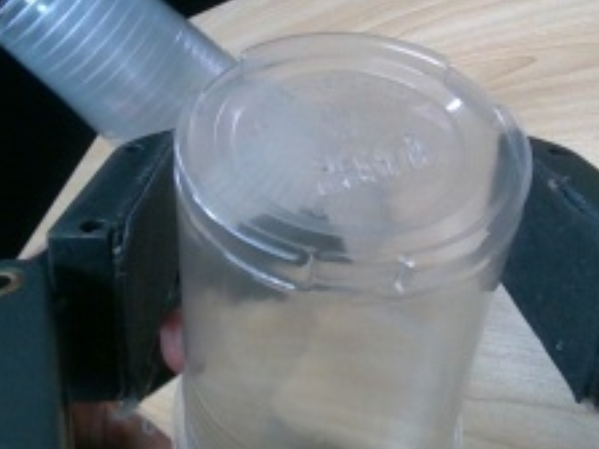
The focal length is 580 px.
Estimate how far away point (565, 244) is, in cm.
8.2
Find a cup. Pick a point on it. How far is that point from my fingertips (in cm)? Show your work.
Where the fingertips would meet: at (325, 193), depth ~ 11.2 cm
Cup: at (354, 164), depth ~ 8.7 cm
Ahead = object depth - fingertip depth = 8.7 - 11.2 = -2.5 cm
Right of the fingertips ~ 0.2 cm
Down from the fingertips ~ -0.6 cm
Total distance = sqrt(ahead**2 + right**2 + down**2) = sqrt((-2.5)**2 + 0.2**2 + (-0.6)**2) = 2.6 cm
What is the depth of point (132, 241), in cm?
7.7
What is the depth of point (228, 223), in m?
0.078
